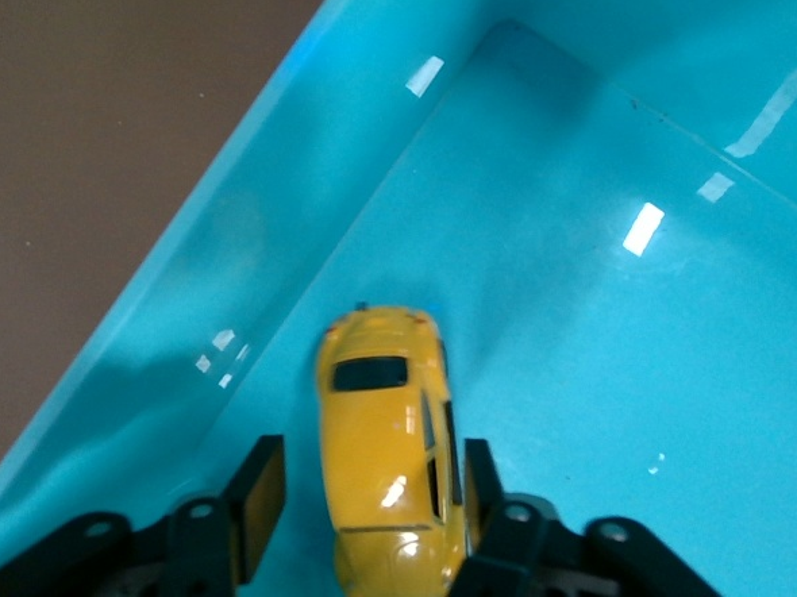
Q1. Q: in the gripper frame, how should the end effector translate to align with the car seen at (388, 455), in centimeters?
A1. 0.4cm right, then 0.3cm up

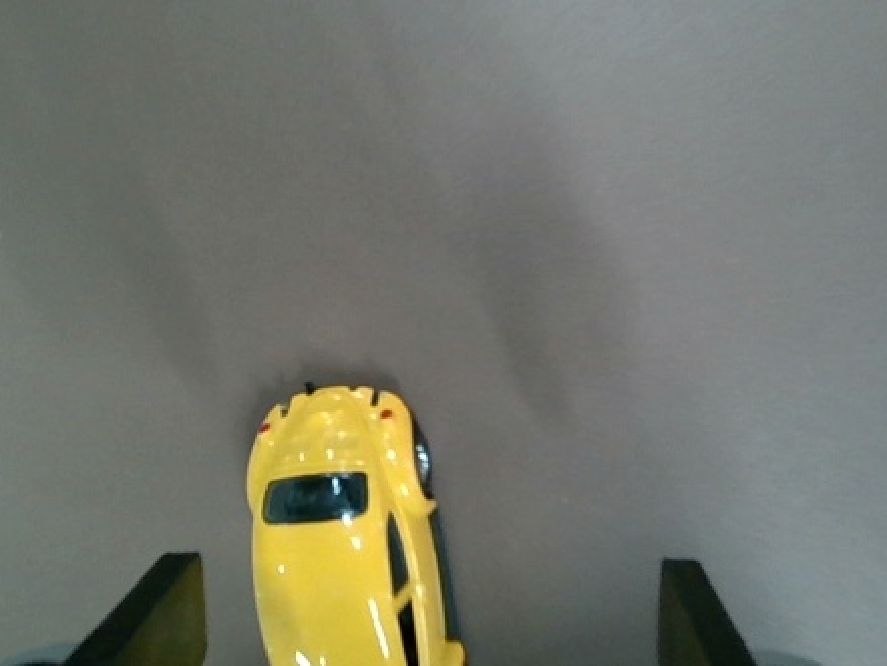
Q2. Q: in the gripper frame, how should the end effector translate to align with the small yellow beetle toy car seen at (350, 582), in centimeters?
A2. 2.2cm left, then 1.1cm down

